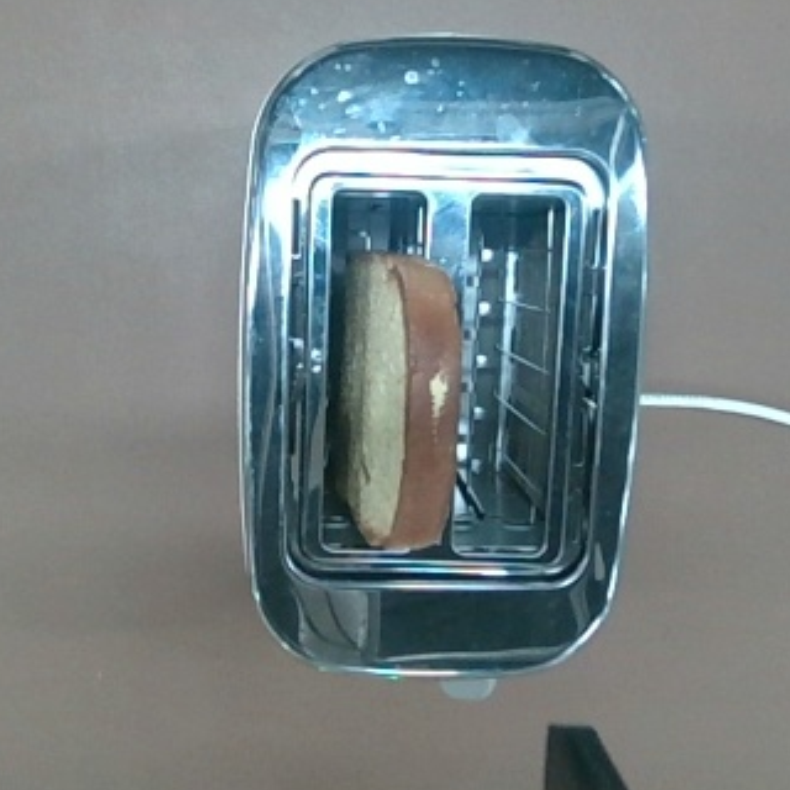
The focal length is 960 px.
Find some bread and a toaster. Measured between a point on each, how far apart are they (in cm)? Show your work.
Bread: at (393, 470), depth ≈ 32.6 cm
Toaster: at (487, 159), depth ≈ 35.1 cm
Offset in the image plane ≈ 11.8 cm
Depth offset = 35.1 − 32.6 = 2.5 cm
Distance = √(offset in the image plane² + depth offset²) = √(11.8² + 2.5²) = 12.1 cm
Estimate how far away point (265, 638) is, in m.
0.57
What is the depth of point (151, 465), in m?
0.56
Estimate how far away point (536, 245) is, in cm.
39.7
